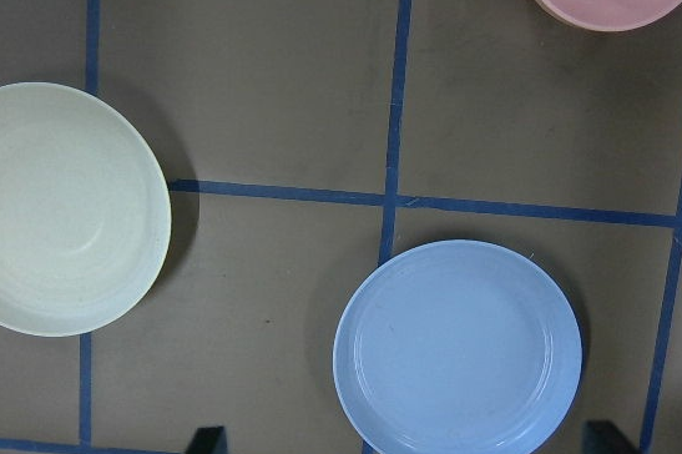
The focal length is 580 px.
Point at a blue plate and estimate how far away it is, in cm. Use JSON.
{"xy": [459, 349], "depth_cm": 48.5}
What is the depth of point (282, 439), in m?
0.501
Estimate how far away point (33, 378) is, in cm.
49.7
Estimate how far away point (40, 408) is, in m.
0.501
